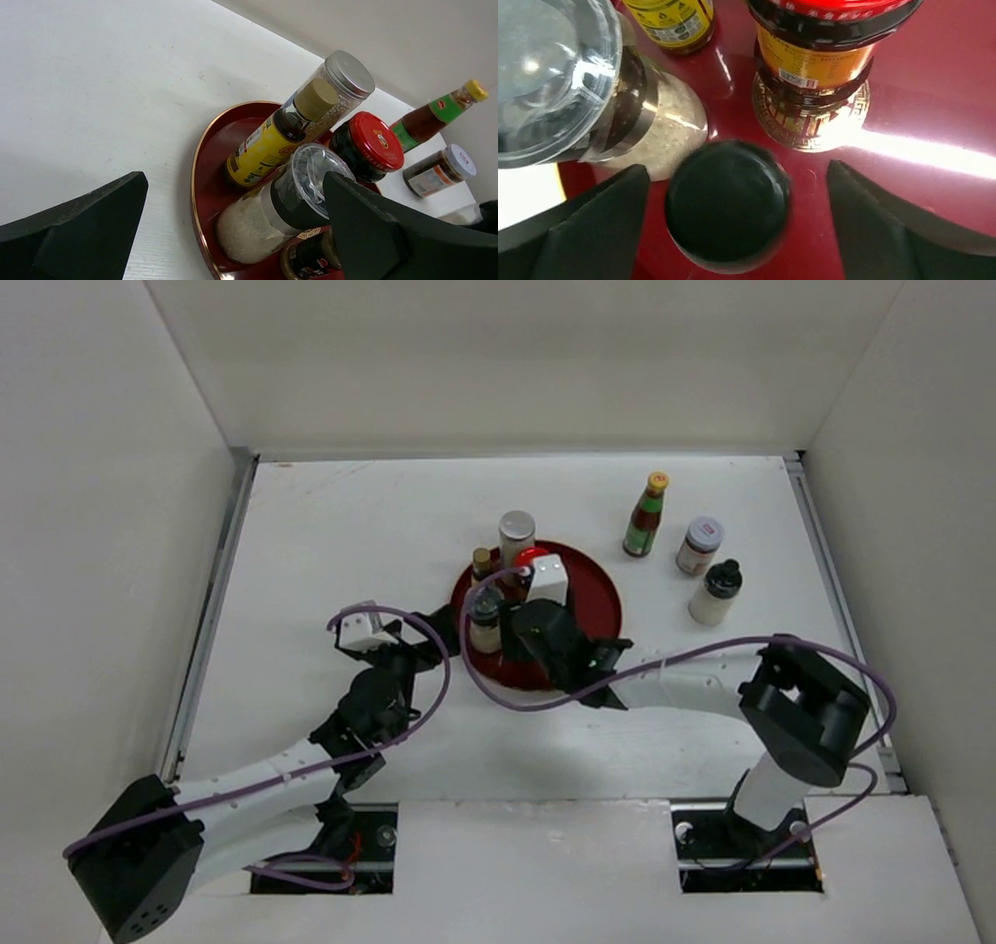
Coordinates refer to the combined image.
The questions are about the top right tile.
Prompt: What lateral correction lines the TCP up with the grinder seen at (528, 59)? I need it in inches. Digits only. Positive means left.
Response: +2.2

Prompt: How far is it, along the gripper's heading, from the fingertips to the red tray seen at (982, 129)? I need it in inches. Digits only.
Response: 2.2

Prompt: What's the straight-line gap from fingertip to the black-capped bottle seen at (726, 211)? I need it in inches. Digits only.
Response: 1.5

